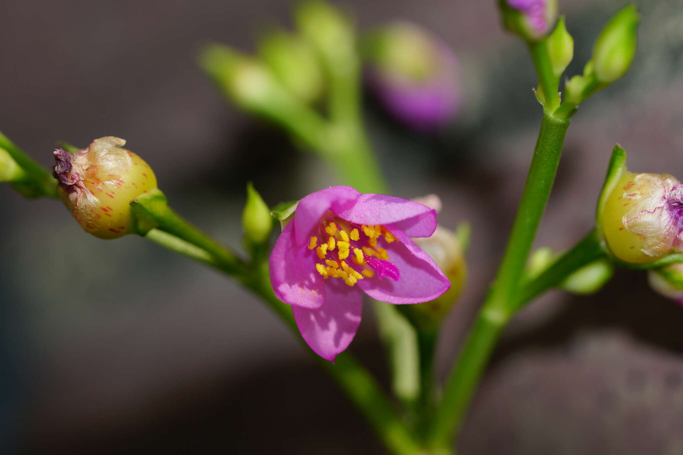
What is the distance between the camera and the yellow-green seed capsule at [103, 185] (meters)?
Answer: 0.052 meters
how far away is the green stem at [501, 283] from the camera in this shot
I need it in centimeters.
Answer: 6.0 centimeters
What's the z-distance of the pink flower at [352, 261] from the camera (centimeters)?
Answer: 5.7 centimeters
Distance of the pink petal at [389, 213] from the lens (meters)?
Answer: 0.052 meters
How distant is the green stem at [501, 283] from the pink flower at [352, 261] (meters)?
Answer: 0.010 meters
